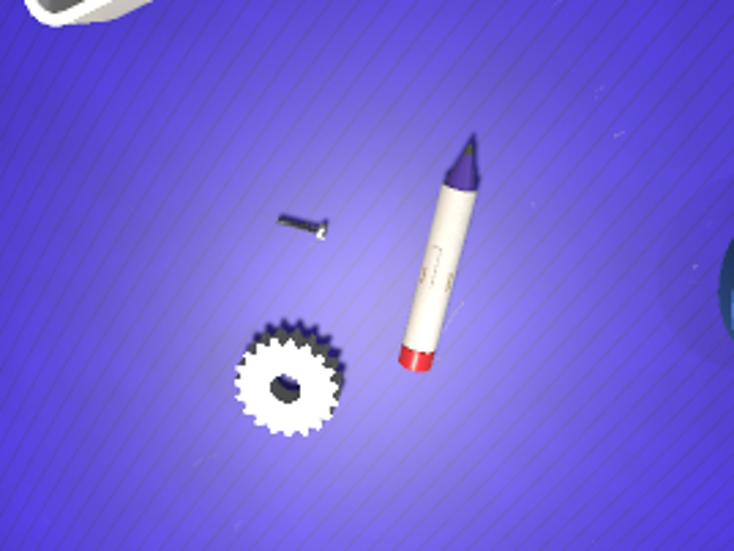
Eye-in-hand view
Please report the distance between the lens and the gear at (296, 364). Its depth is about 39.5 cm.
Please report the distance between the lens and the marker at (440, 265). Its depth is about 36.9 cm.
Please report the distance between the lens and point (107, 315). Its depth is about 41.7 cm.
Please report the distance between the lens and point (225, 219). Its depth is about 39.3 cm.
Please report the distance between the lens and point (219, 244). Its depth is about 39.7 cm.
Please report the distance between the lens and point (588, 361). Its depth is about 39.0 cm.
